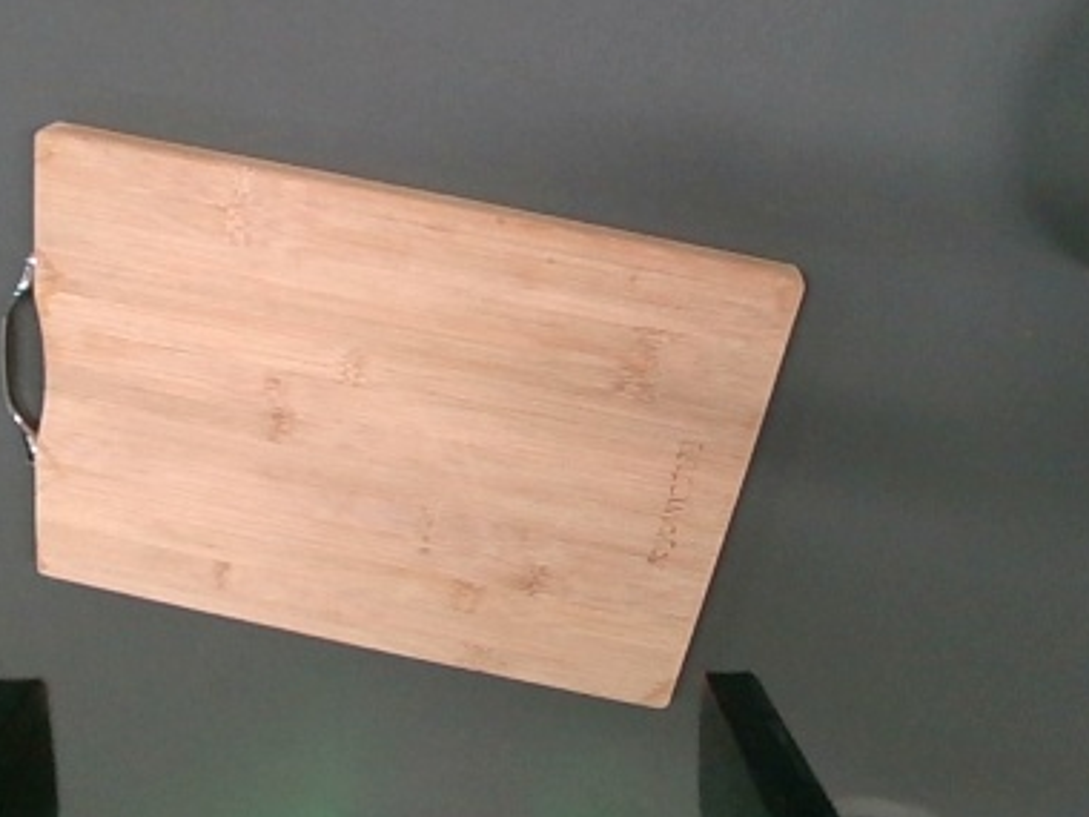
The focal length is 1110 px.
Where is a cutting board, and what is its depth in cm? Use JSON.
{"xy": [362, 414], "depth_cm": 50.8}
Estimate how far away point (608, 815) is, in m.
0.605
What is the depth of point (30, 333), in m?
0.527
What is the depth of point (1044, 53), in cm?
42.3
